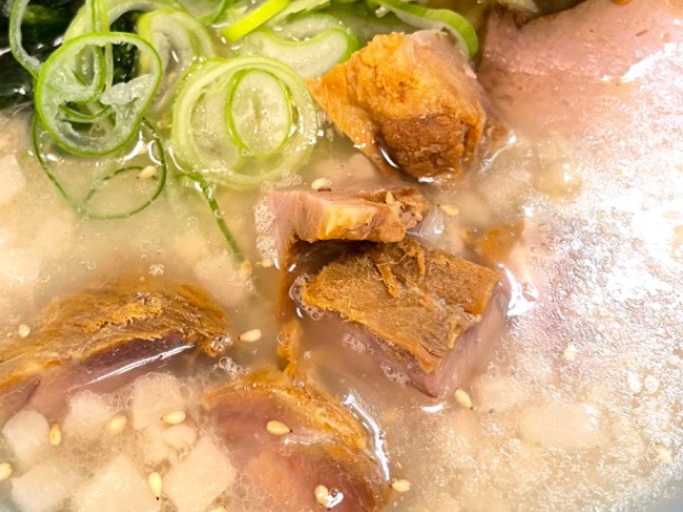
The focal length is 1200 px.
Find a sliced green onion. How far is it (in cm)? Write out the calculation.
Position in the image: (243, 121)
Edge pixels: (172, 132), (316, 111)
Apparent span = sqrt((316 - 172)^2 + (132 - 111)^2) = 146 px
Real span ≈ 2.2 cm
Distance = focal length * real span / apparent span = 1200 * 2.2 / 146 = 18.1 cm
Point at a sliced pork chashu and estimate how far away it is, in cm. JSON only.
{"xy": [102, 341], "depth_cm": 15.7}
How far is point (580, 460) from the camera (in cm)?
15.6
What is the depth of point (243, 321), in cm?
16.8
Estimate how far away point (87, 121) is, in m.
0.181
